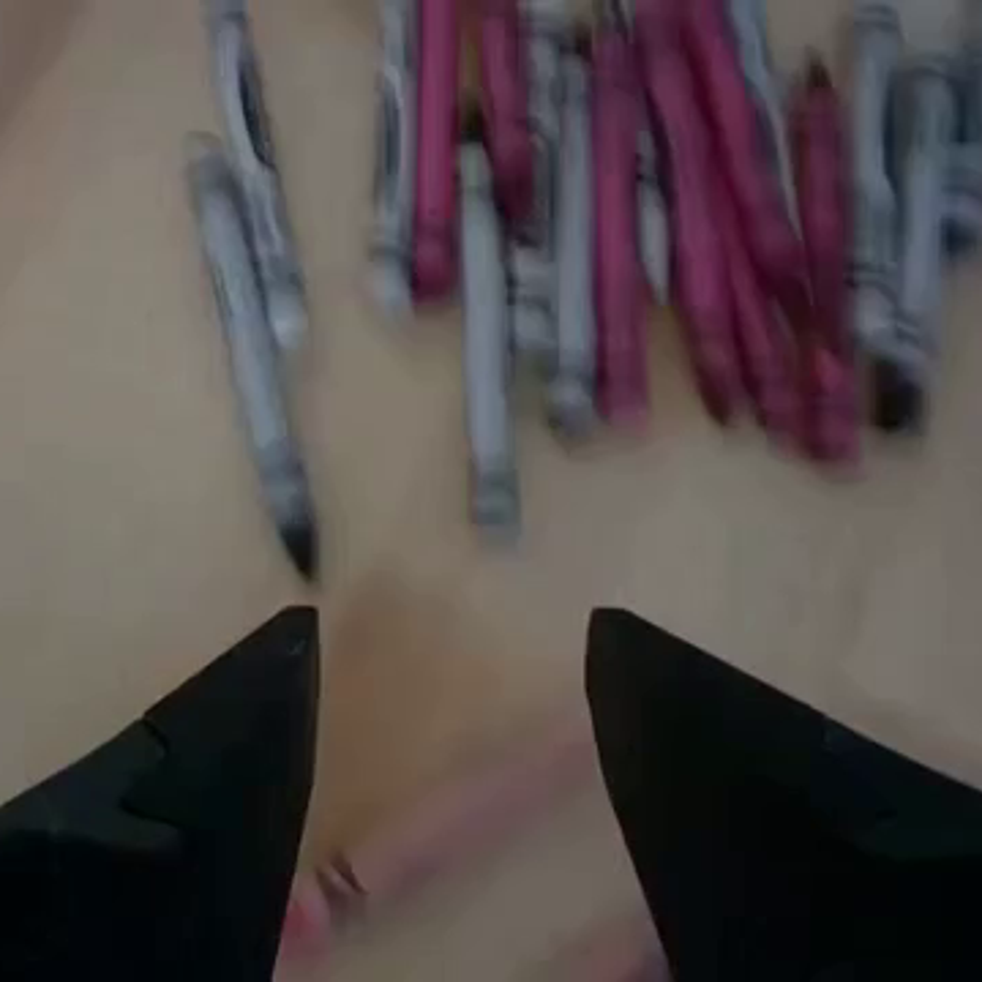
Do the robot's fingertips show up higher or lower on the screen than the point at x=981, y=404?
Lower.

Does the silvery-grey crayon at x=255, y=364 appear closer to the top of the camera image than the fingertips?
Yes.

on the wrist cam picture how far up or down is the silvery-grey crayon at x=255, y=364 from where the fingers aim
Up: 0.020m.

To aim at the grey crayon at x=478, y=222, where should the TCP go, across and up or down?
Right: 0.009m, then up: 0.047m.

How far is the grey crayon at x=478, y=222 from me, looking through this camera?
Approximately 0.179m.

